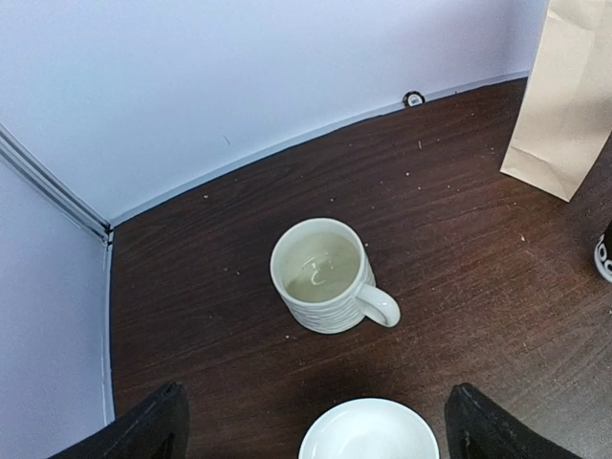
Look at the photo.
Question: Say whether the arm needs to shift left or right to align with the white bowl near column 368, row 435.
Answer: It's right for the white bowl.

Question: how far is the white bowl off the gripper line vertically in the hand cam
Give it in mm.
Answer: Roughly 196 mm down.

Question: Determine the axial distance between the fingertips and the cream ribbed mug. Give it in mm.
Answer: About 249 mm, forward only.

